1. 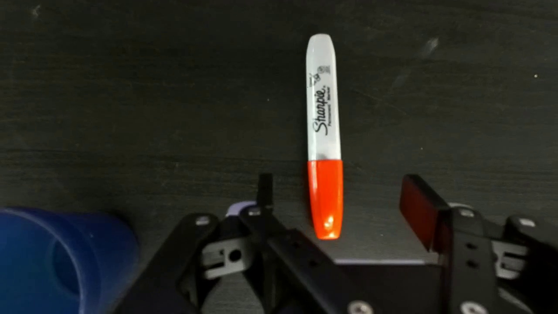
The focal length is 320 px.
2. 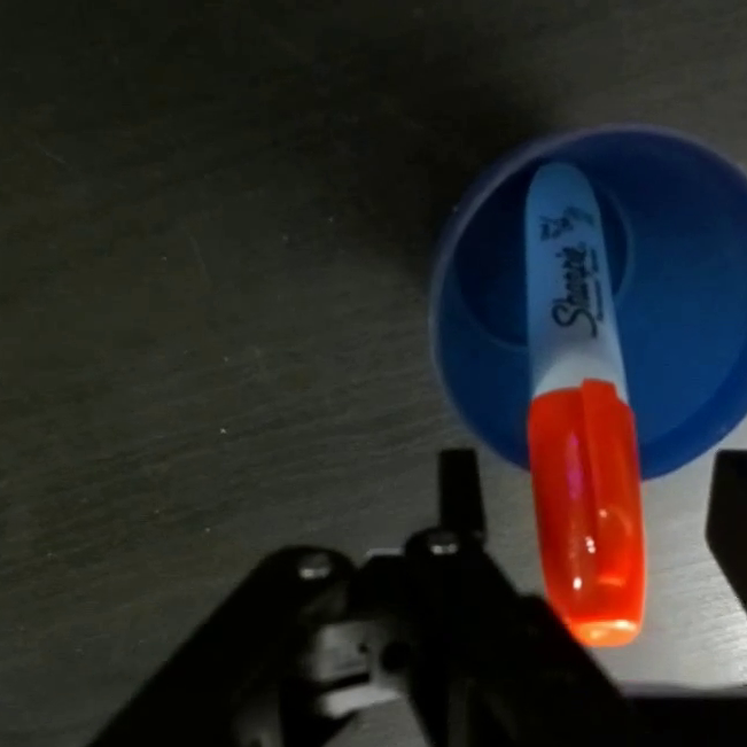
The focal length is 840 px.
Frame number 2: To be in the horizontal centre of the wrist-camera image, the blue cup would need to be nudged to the left.
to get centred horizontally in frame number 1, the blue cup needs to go right.
